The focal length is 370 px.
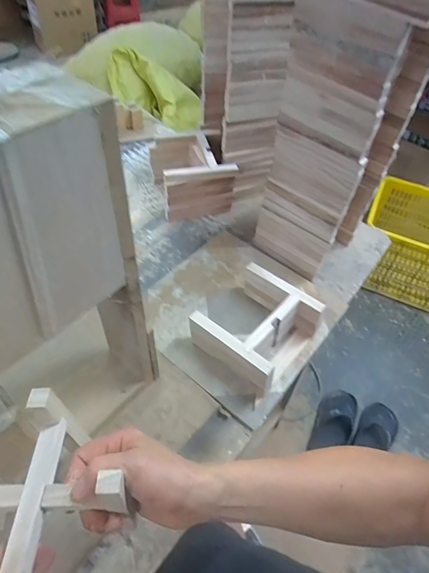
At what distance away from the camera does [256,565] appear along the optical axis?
1.543 ft

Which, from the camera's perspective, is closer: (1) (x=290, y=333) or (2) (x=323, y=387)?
(1) (x=290, y=333)

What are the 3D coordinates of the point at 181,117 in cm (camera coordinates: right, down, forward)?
(-16.3, -83.3, 184.0)

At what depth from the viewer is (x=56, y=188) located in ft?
0.839

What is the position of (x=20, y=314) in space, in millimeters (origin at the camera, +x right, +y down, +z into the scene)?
(-151, 22, 290)

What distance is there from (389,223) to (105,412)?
1.726 metres

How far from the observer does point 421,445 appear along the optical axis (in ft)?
3.876

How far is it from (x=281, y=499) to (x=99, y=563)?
25.2cm

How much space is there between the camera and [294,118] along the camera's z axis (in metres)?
0.576

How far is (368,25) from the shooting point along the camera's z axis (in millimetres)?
451

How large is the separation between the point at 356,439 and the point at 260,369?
0.798 meters

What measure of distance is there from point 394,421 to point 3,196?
1.328m

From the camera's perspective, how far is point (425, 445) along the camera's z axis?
1187mm

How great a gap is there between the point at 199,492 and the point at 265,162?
67.1 centimetres

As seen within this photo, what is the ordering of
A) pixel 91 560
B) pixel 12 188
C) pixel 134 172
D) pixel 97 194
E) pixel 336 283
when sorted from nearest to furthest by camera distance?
pixel 12 188 < pixel 97 194 < pixel 91 560 < pixel 336 283 < pixel 134 172

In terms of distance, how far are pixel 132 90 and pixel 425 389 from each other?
1.819 metres

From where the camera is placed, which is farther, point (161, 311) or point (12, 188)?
point (161, 311)

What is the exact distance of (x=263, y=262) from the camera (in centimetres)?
76.7

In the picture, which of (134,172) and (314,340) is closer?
(314,340)

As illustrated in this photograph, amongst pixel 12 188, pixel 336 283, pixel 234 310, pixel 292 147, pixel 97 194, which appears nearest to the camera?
pixel 12 188

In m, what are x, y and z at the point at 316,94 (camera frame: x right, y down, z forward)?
(0.146, -0.274, 0.534)

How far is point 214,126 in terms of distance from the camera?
33.58 inches

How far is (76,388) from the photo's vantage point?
1.709ft
